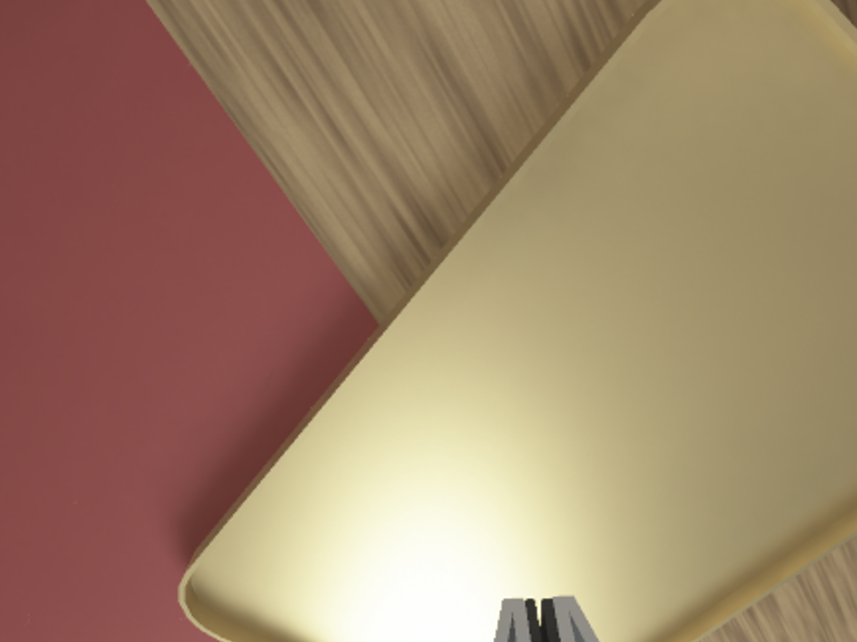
Input: fingertips to the tray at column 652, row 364 under 200 mm? Yes or no?
Output: yes
Input: What vertical correction in the tool frame aligns the tool tip with the spot at column 672, row 36 (mm)?
Output: up by 93
Input: Say the move that gets the fingers lined up with the spot at column 753, row 95. Give it in mm.
Output: right by 70, then up by 77
